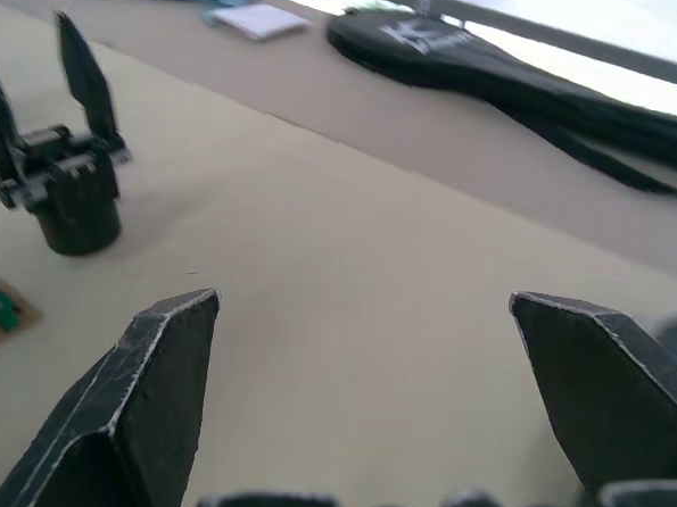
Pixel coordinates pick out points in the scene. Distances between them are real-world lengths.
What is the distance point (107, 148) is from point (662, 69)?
80.7 centimetres

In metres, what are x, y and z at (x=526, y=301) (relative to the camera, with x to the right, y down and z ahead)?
(0.042, 0.011, 0.098)

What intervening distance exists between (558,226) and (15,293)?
39.3cm

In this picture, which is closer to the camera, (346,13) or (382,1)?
(346,13)

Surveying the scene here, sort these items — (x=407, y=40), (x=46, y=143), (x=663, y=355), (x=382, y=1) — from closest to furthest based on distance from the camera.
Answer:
(x=663, y=355)
(x=46, y=143)
(x=407, y=40)
(x=382, y=1)

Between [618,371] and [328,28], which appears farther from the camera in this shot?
[328,28]

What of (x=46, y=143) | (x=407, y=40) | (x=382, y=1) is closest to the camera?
(x=46, y=143)

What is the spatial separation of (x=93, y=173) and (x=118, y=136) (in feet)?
0.095

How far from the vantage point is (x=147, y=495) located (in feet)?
0.204

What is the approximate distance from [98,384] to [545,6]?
895 mm

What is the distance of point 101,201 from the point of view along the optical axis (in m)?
0.272

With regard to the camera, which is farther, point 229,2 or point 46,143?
point 229,2

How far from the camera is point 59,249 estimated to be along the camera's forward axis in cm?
27.9

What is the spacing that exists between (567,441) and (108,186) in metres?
0.273

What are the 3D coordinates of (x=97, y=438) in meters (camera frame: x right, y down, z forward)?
(-0.031, 0.023, 0.056)

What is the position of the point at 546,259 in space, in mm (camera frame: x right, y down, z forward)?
(158, 5, 337)

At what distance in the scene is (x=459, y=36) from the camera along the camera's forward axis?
2.125ft

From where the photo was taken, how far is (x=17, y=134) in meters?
0.232

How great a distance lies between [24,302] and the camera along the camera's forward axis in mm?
253

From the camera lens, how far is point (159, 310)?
79 millimetres

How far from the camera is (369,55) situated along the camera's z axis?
0.597 metres

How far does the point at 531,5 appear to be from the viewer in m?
0.754

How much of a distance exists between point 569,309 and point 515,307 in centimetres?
2.2
